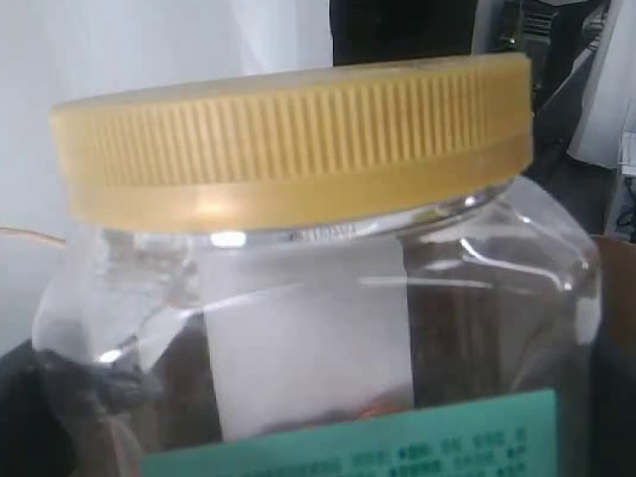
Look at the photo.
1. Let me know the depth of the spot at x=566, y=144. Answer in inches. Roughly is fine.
87 in
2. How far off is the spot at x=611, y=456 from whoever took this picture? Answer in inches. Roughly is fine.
4 in
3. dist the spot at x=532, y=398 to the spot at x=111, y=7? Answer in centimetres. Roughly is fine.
56 cm
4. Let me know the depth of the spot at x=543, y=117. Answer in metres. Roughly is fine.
2.37 m
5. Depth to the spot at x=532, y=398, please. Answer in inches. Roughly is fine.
3 in
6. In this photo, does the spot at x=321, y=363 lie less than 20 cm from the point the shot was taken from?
yes
